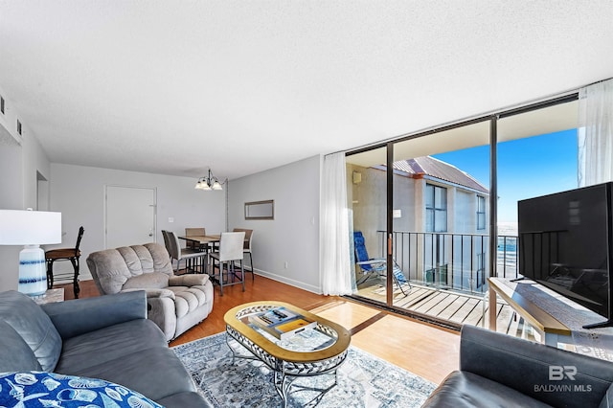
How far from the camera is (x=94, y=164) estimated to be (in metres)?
5.00

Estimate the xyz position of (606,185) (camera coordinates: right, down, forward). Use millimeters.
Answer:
(1658, -103, 1407)

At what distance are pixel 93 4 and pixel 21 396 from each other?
1660 millimetres

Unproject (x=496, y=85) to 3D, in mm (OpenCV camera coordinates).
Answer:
(1524, -948, 2043)

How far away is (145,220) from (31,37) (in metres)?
4.99

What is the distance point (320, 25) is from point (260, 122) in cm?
156

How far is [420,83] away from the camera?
6.57ft

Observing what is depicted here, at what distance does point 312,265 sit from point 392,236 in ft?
4.98

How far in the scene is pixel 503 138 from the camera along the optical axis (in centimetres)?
279

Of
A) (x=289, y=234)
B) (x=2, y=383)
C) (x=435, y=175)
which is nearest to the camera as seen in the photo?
(x=2, y=383)

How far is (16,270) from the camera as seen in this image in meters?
2.75

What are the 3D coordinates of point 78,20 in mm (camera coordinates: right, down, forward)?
(-1234, -991, 1377)

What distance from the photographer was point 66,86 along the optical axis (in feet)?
6.82

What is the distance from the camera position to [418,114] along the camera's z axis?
8.59ft

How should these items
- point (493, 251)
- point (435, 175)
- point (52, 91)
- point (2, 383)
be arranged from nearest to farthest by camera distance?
point (2, 383) < point (52, 91) < point (493, 251) < point (435, 175)

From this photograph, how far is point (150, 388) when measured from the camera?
1.16 metres

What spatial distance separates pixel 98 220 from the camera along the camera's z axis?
17.3 ft

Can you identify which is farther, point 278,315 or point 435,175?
point 435,175

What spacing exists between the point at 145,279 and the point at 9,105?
6.65 ft

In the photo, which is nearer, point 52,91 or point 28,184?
point 52,91

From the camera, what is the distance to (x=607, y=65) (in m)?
1.76

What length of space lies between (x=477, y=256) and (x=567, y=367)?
102 inches

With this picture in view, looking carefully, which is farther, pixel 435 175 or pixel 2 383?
pixel 435 175
